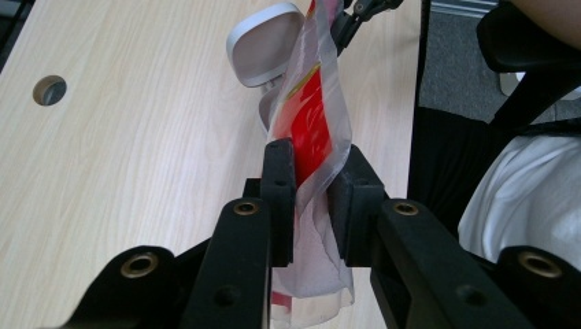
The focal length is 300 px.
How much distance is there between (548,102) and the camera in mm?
449

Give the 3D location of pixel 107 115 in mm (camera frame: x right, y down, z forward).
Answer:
(-252, -67, 410)

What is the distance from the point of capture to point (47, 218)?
1.230 ft

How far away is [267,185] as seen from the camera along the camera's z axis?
0.274 ft

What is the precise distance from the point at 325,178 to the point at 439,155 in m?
0.426

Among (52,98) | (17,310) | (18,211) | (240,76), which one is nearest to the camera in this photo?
(240,76)

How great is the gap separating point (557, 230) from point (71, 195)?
1.856ft

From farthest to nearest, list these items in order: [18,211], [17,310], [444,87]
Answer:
[444,87], [18,211], [17,310]

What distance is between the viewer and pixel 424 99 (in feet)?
3.394

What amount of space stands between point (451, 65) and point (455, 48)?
0.247 feet

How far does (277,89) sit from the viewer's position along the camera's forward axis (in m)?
0.297

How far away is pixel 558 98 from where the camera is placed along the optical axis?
0.441m

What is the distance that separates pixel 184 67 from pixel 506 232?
47.6 cm

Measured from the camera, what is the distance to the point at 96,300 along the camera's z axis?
2.05 inches

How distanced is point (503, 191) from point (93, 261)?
1.723 ft

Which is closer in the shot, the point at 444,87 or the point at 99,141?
the point at 99,141

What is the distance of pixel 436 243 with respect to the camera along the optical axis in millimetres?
64

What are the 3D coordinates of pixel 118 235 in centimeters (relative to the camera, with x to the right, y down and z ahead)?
(-21.2, 8.8, 36.7)

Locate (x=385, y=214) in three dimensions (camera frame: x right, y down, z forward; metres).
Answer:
(0.025, 0.013, 0.075)

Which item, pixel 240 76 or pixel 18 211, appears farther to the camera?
pixel 18 211

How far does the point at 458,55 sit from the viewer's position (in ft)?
3.562

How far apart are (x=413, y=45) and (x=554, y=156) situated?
230 millimetres

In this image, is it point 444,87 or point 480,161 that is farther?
point 444,87
